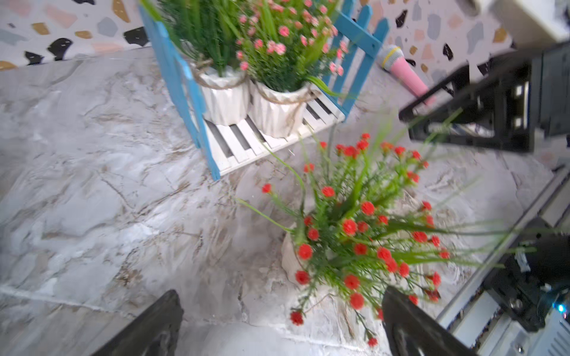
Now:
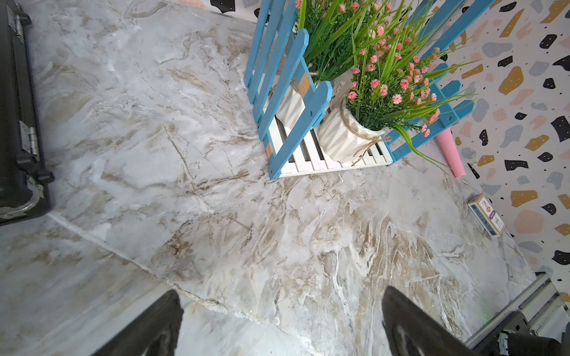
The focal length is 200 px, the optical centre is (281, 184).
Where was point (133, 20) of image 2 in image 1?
[53, 86]
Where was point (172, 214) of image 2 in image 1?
[116, 248]
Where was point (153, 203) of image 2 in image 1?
[96, 244]
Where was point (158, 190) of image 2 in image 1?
[99, 231]
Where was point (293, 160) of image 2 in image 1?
[231, 154]
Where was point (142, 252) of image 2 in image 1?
[91, 293]
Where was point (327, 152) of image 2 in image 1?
[266, 133]
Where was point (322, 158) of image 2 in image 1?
[264, 141]
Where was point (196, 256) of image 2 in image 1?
[147, 280]
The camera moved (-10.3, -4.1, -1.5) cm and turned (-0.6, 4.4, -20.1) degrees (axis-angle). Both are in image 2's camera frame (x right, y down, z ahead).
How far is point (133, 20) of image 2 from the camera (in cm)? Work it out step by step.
Same point in image 1: (53, 86)
Lens distortion: small, but non-square pixels can throw off triangulation
Depth by eye ≈ 34.5 cm
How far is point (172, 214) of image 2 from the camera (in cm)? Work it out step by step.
Same point in image 1: (116, 248)
Lens distortion: small
With the camera's turn undone = (116, 248) rotated by (0.6, -4.4, 20.1) degrees = (76, 183)
Parallax in x = 76 - 172 = -96 px
Pixels from centre = 76 - 281 = -205 px
Depth = (focal length × move right - pixels from centre × move ahead) / parallax = (200 × (-10.3) - (-205) × (-1.5)) / (-96) = (-2060 - 307.5) / (-96) = -2367.5 / (-96) = 24.7 cm
